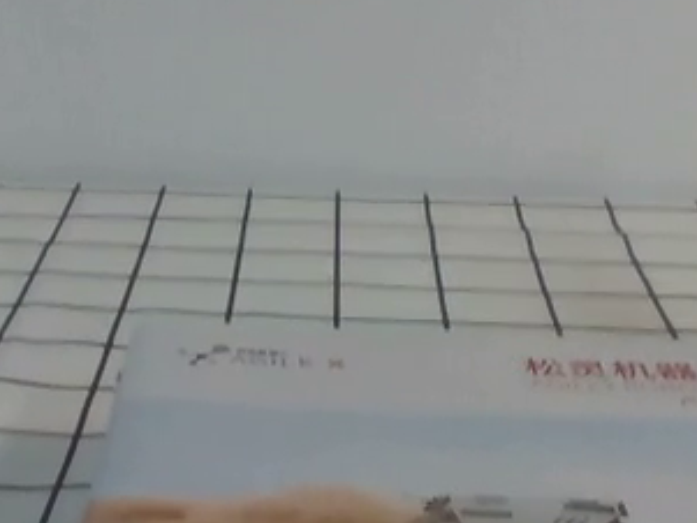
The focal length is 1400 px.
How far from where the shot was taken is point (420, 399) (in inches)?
16.59

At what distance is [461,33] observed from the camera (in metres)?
0.76

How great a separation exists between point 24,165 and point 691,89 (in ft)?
1.19

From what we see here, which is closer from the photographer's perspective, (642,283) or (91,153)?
(642,283)

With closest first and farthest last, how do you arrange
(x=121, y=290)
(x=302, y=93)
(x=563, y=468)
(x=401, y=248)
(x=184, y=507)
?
(x=184, y=507) → (x=563, y=468) → (x=121, y=290) → (x=401, y=248) → (x=302, y=93)

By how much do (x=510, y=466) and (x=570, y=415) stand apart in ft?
0.12

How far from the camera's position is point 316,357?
446 mm

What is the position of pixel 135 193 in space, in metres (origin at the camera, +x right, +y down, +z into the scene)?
(-0.119, -0.039, 0.779)

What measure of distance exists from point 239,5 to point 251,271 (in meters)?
0.16

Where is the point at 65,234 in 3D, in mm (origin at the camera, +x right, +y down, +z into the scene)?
(-146, -14, 717)

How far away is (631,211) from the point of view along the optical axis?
0.77 meters

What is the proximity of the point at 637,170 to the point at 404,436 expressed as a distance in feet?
1.40

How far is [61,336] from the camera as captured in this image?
597 mm

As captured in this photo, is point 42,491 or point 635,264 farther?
point 635,264

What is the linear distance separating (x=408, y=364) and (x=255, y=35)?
0.36 m

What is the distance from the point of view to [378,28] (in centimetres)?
76.0

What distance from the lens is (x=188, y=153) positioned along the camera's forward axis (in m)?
0.79

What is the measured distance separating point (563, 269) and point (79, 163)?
0.915 feet

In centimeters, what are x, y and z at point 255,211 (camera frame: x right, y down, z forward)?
(-5.0, -2.7, 75.5)

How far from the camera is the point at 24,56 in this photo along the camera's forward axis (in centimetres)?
76.6

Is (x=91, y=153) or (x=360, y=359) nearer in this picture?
(x=360, y=359)

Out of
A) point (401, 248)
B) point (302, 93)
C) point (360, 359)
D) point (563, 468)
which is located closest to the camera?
point (563, 468)

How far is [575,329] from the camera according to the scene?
2.054 ft
